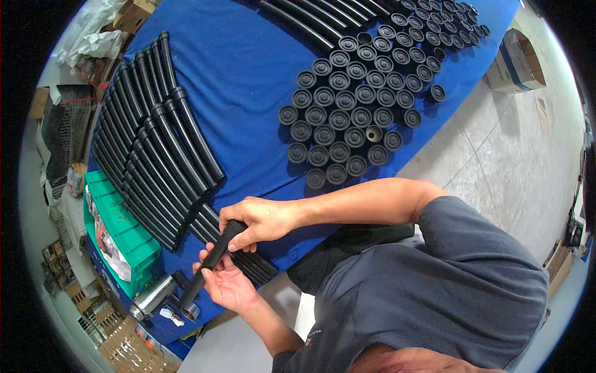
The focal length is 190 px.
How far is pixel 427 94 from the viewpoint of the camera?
0.922 feet

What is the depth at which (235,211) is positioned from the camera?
10.63 inches

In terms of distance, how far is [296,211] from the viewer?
285 mm

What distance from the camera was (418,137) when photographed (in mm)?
313

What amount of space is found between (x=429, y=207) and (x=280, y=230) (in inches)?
8.97

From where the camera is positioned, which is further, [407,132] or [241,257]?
[241,257]

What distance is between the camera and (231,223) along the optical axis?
27.9 cm

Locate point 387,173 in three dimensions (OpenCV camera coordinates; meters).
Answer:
(0.148, -0.030, 0.333)

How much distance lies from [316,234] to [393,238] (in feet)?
0.639

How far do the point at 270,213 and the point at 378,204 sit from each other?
166 millimetres

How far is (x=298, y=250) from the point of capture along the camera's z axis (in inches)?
15.39

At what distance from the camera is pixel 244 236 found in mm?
270

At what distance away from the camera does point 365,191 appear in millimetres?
295

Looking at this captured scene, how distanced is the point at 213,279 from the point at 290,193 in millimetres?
218

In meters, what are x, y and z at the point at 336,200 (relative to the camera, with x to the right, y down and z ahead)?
(0.043, 0.018, 0.295)

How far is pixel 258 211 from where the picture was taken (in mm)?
269

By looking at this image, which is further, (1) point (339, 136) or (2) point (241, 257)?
(2) point (241, 257)

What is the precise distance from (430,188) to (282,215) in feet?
0.780

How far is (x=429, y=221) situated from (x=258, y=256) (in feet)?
1.093

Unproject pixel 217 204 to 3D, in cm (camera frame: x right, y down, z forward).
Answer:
(-19.9, 3.3, 38.0)
